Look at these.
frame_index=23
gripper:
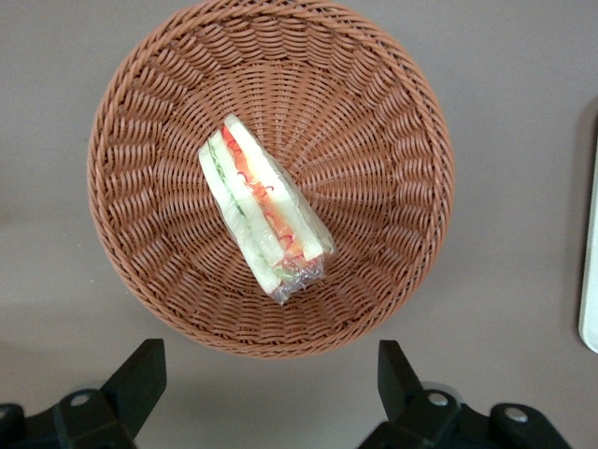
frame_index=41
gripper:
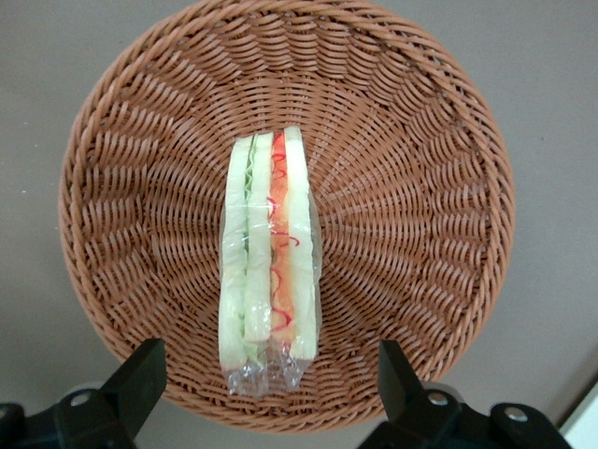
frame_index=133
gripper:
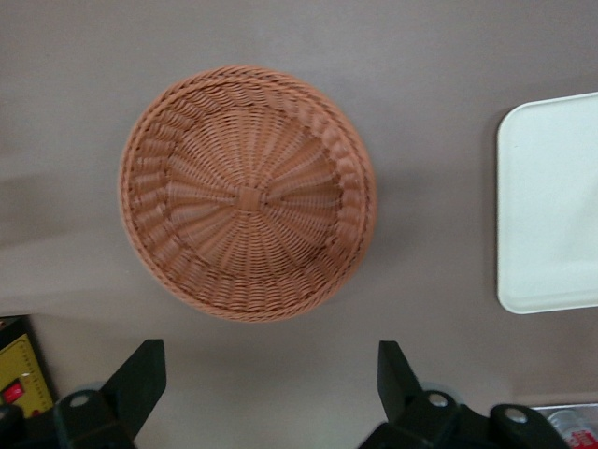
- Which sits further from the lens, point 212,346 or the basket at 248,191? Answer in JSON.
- {"value": "point 212,346"}
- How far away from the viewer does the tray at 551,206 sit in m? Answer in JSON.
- {"value_m": 0.439}
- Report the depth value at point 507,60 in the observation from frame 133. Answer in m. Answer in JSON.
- {"value_m": 0.395}
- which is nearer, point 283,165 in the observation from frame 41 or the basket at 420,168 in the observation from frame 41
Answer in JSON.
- {"value": "point 283,165 in the observation from frame 41"}
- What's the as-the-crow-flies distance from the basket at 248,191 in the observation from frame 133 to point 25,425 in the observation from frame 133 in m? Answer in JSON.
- {"value_m": 0.355}
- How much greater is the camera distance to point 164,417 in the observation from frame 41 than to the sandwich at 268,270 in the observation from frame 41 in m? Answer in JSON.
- {"value_m": 0.138}
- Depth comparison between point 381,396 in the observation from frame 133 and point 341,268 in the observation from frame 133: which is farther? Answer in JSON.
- {"value": "point 341,268 in the observation from frame 133"}
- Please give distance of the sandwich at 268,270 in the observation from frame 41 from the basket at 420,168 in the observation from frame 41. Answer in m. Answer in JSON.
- {"value_m": 0.148}
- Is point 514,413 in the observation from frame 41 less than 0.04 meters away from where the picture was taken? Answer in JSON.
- {"value": false}
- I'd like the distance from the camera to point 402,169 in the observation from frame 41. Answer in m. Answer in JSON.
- {"value_m": 0.261}
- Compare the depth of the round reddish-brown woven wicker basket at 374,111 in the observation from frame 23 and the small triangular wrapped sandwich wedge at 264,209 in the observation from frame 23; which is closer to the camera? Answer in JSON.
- {"value": "small triangular wrapped sandwich wedge"}
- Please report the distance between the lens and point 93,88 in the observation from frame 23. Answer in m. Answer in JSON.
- {"value_m": 0.320}
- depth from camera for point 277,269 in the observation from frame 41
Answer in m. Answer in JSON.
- {"value_m": 0.186}
